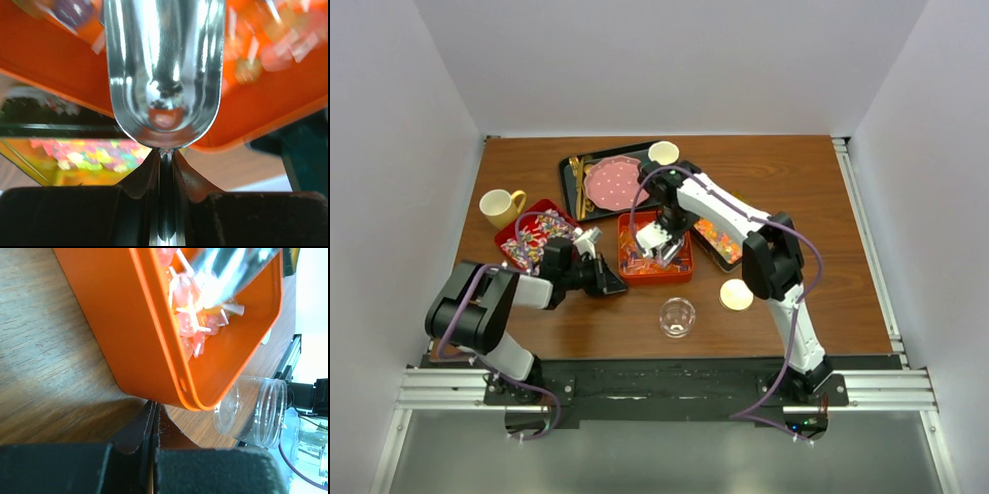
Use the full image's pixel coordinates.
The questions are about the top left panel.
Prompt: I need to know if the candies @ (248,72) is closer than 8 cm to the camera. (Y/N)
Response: N

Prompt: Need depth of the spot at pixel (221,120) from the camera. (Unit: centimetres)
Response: I'd say 17.6 cm.

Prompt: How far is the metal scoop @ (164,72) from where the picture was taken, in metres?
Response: Depth: 0.107 m.

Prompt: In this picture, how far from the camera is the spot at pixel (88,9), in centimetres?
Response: Approximately 12.5 cm.

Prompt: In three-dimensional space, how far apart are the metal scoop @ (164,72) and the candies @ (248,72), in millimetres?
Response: Straight line: 97 mm.

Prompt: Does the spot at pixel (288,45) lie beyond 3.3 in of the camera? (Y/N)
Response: Y

